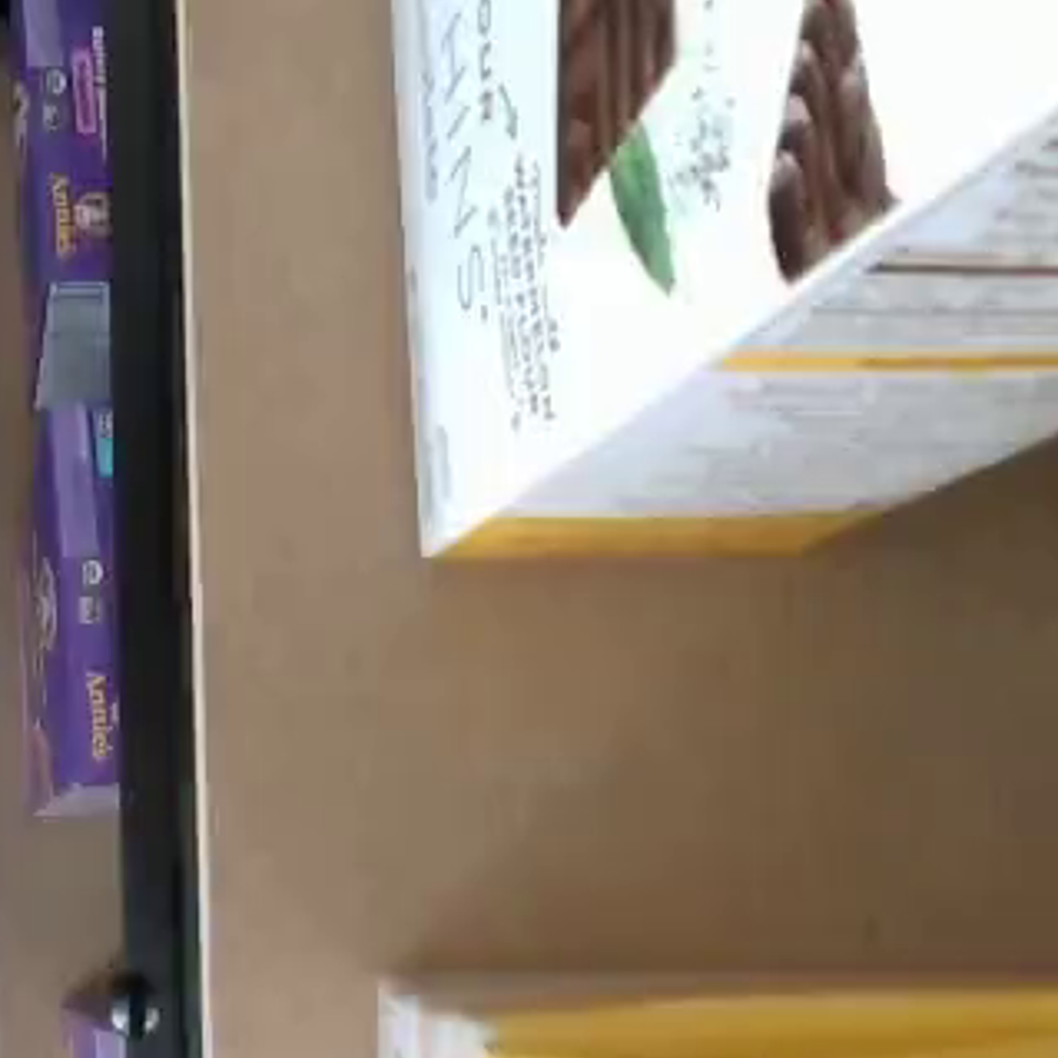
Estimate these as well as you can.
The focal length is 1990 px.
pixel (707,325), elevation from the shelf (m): 0.097
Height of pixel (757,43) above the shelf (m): 0.113
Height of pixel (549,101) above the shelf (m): 0.068
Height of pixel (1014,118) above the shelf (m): 0.143
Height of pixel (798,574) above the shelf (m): 0.000
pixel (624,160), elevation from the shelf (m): 0.085
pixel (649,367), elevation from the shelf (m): 0.084
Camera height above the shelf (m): 0.247
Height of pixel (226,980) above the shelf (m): 0.000
